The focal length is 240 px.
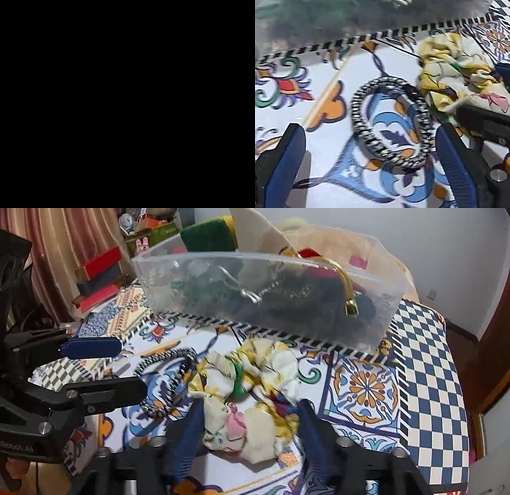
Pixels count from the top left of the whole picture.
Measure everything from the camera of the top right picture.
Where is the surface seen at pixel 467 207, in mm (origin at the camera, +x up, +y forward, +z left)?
(-38, 76, -30)

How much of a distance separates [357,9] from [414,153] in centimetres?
10.8

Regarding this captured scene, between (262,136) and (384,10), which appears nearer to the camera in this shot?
(262,136)

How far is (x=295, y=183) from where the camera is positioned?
0.421 ft

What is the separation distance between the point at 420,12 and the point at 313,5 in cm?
9.4

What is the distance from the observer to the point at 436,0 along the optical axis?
186 mm

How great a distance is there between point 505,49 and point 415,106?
0.13 metres

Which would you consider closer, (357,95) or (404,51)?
(357,95)

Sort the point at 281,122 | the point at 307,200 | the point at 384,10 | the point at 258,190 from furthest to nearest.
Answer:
the point at 384,10, the point at 281,122, the point at 307,200, the point at 258,190

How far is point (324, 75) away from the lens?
0.555 ft

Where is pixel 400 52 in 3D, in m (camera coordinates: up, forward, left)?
(0.042, 0.192, -0.015)

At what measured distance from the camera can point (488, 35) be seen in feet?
0.74

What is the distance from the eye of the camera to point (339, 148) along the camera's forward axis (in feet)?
0.47

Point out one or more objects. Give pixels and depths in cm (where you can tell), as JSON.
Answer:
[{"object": "yellow floral scrunchie", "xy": [456, 75], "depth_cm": 16.1}, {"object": "clear plastic bin", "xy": [355, 1]}, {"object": "black-and-white braided band", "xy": [390, 122]}]

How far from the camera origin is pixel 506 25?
0.801ft

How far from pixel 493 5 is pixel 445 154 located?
23.9 centimetres

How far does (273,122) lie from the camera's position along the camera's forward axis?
14.4cm

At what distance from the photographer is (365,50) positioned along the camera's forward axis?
18.7 centimetres
